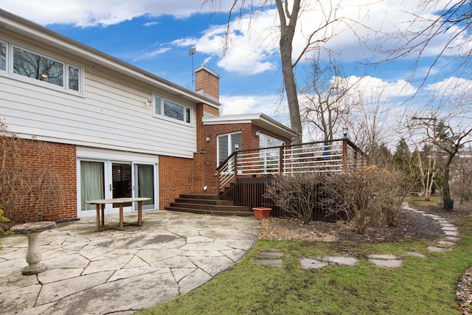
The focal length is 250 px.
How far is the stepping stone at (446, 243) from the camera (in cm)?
484.0
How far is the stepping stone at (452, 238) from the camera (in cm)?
527.0
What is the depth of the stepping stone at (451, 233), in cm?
578.1
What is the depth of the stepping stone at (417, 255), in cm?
407.8
